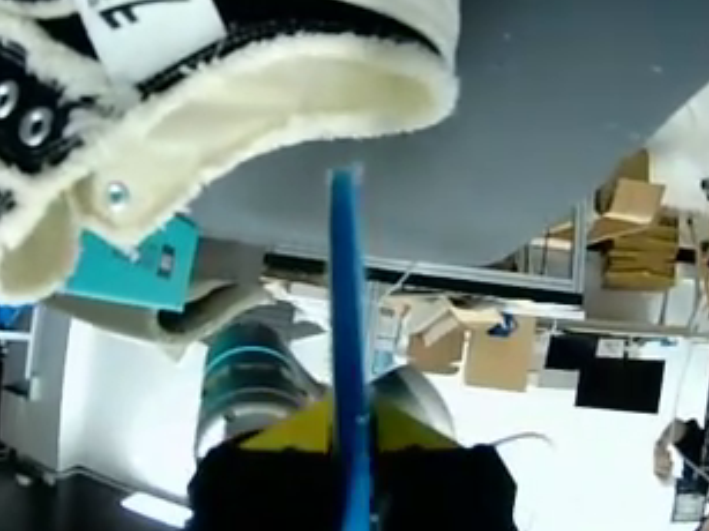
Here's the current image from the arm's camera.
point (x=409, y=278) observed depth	1.40 m
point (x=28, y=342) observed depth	3.34 m
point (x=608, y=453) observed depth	2.94 m
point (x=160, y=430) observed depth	3.44 m
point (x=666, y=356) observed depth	2.80 m
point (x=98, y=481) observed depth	3.41 m
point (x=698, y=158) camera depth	1.71 m
